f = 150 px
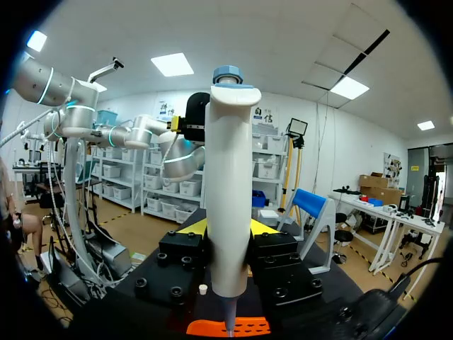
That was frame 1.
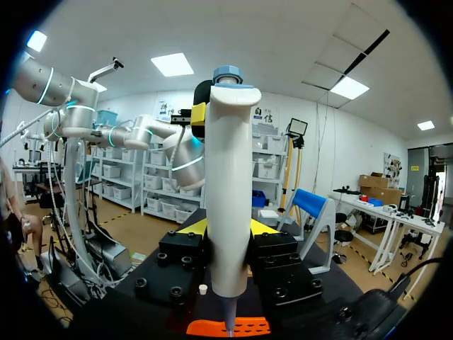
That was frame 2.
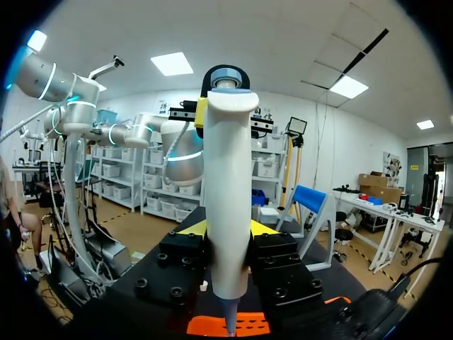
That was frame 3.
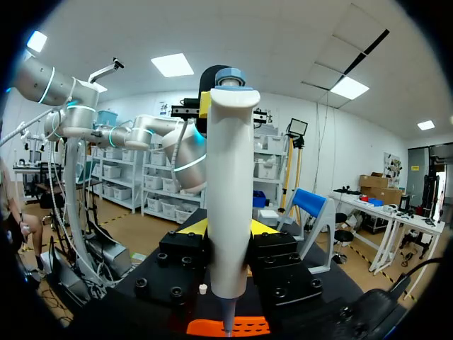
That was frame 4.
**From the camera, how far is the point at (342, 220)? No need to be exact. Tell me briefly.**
Roughly 5 feet.

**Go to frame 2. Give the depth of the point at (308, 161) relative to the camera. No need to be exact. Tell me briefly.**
9 feet.

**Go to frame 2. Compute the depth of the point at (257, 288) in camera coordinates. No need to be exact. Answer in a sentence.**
The point at (257, 288) sits about 1 foot away.

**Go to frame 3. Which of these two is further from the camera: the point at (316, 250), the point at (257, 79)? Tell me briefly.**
the point at (257, 79)

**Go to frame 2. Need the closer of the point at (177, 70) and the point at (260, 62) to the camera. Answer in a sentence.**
The point at (260, 62) is the nearer one.

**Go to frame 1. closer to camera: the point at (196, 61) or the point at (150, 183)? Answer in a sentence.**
The point at (196, 61) is closest.

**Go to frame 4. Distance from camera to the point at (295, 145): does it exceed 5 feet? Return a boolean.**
true

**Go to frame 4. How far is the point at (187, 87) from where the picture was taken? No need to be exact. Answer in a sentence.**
It's roughly 9 feet from the lens.

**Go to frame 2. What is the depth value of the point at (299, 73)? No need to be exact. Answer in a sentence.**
Its depth is about 6 feet.

